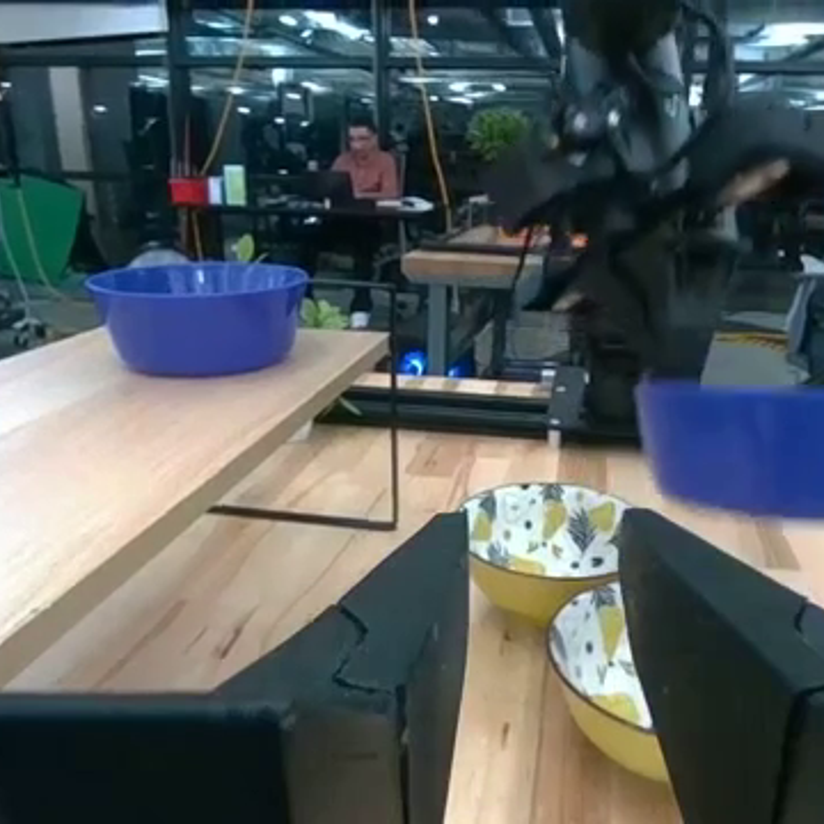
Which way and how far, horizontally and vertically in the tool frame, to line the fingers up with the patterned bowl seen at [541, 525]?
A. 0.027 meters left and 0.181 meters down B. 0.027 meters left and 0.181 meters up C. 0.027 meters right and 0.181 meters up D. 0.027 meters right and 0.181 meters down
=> D. 0.027 meters right and 0.181 meters down
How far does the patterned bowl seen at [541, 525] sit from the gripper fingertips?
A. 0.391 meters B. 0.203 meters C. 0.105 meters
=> A. 0.391 meters
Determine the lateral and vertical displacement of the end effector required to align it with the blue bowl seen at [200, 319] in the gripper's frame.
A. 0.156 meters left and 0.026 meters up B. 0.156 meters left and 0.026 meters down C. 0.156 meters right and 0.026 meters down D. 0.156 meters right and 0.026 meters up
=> B. 0.156 meters left and 0.026 meters down
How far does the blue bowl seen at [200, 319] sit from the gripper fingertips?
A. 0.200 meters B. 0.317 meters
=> B. 0.317 meters
